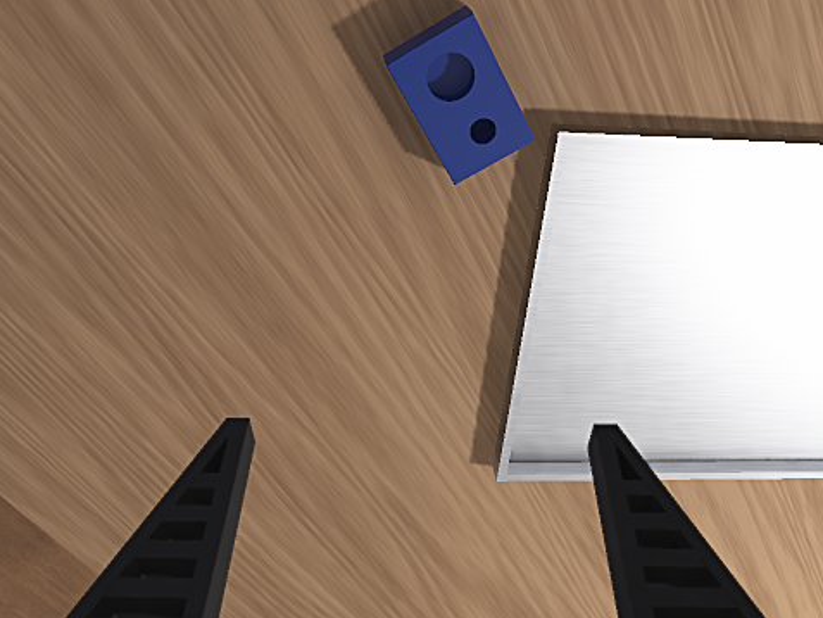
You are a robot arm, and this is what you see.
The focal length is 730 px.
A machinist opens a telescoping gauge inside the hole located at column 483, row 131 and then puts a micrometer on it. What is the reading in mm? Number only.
13
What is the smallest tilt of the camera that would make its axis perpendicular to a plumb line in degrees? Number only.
58
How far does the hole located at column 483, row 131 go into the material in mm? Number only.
15
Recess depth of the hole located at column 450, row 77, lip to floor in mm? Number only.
10
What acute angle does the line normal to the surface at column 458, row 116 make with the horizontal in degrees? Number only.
90
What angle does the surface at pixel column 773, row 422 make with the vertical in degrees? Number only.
90
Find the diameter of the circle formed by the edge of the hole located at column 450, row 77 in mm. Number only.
22
